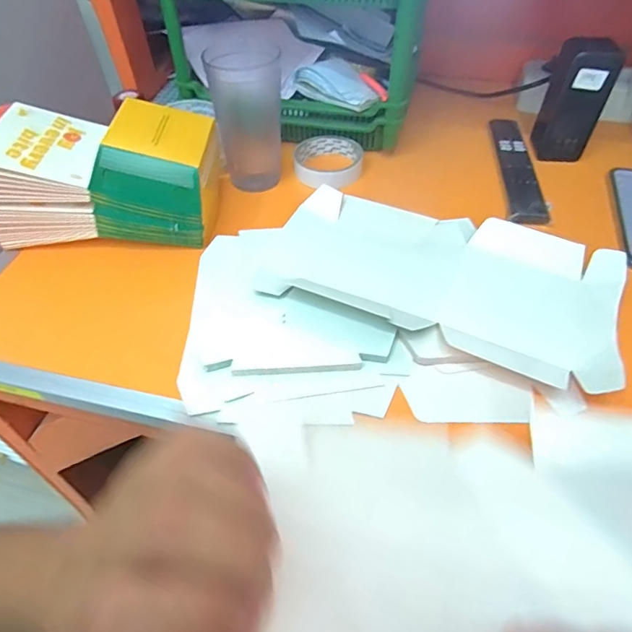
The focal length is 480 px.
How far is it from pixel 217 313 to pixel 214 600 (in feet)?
1.010

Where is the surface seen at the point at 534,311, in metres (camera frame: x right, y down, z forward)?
(0.194, -0.004, 0.429)

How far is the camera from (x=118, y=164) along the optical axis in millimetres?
425

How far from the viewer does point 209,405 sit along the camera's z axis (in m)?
0.378

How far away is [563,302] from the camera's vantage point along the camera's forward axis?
42.9 cm

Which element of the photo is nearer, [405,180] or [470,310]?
[470,310]

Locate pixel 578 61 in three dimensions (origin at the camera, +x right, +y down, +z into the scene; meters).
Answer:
(0.284, -0.276, 0.517)

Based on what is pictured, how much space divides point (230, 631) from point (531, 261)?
418 millimetres

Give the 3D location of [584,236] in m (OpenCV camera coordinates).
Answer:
(0.283, -0.084, 0.509)

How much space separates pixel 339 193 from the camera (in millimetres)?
527

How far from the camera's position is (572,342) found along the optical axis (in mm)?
404

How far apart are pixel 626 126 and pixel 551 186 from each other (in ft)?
0.615

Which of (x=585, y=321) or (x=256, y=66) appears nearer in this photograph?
(x=585, y=321)

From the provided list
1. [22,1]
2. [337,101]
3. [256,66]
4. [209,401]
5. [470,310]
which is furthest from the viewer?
[22,1]

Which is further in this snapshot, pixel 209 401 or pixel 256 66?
pixel 256 66

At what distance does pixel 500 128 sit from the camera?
0.635 meters

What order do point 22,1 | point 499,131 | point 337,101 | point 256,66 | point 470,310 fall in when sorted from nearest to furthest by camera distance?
point 470,310, point 256,66, point 337,101, point 499,131, point 22,1

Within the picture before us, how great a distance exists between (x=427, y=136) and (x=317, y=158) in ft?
0.497

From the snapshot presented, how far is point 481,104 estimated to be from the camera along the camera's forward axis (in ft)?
2.228

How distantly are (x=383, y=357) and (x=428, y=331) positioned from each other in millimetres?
47

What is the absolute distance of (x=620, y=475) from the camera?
312 mm

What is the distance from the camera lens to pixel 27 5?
109.3cm

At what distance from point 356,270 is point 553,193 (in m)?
0.282
